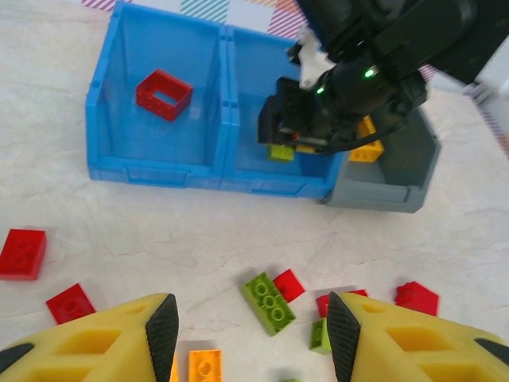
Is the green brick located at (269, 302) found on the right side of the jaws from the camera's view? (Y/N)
Y
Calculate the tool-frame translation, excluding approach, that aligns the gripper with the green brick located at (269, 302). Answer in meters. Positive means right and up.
(0.022, -0.197)
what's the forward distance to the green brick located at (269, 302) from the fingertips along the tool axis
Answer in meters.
0.197
